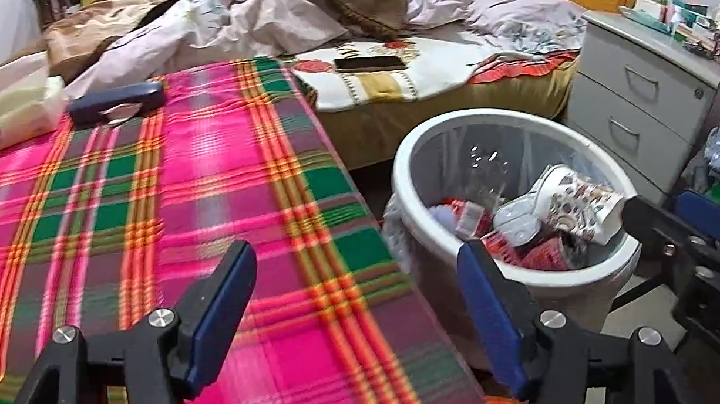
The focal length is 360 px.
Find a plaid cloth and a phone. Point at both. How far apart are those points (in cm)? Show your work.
Plaid cloth: pixel (342, 397), depth ≈ 15.5 cm
Phone: pixel (346, 64), depth ≈ 79.4 cm
Gap in the image plane ≈ 32.5 cm
Depth gap = 79.4 - 15.5 = 63.9 cm
Total distance = sqrt(gap in the image plane^2 + depth gap^2) = sqrt(32.5^2 + 63.9^2) = 71.7 cm
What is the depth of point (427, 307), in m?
0.204
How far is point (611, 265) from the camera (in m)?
0.205
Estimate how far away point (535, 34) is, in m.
0.890
